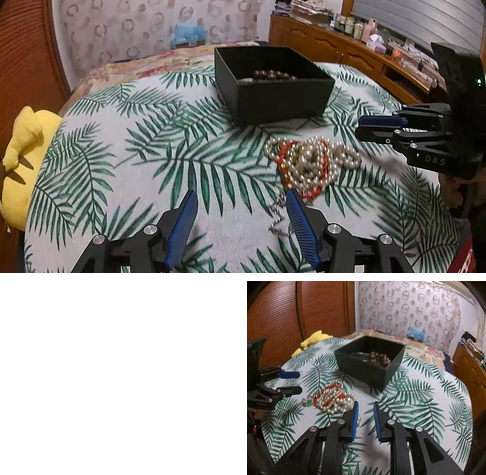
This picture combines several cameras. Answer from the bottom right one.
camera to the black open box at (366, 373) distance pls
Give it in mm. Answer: 175 mm.
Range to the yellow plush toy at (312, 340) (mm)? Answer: It's roughly 592 mm from the lens.
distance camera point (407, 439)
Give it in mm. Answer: Looks like 64 mm.
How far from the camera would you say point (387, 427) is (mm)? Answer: Somewhere near 73 mm.
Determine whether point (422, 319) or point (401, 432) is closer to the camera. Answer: point (401, 432)
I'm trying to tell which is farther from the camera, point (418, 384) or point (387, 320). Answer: Point (387, 320) is the more distant one.
